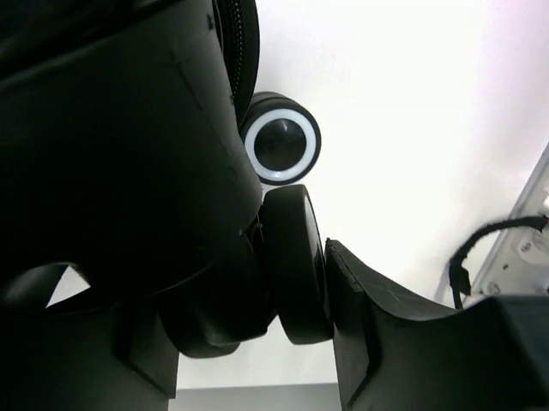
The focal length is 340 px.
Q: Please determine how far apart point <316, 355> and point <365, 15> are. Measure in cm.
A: Roughly 32.9 centimetres.
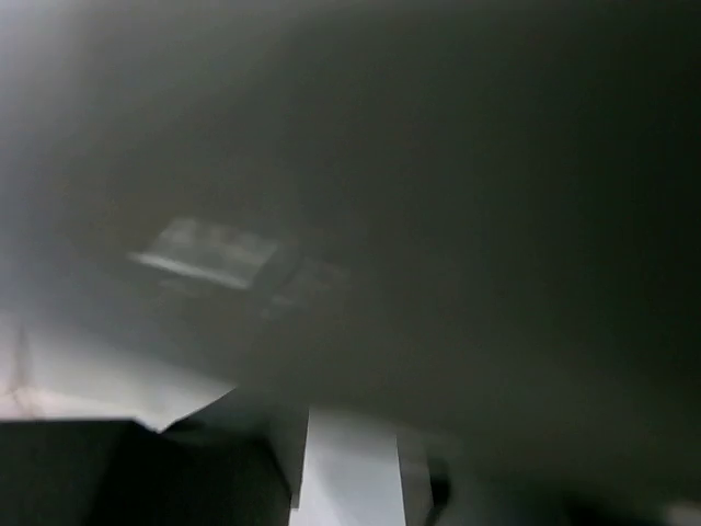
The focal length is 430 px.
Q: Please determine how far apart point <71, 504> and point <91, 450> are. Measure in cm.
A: Roughly 0.4 centimetres.
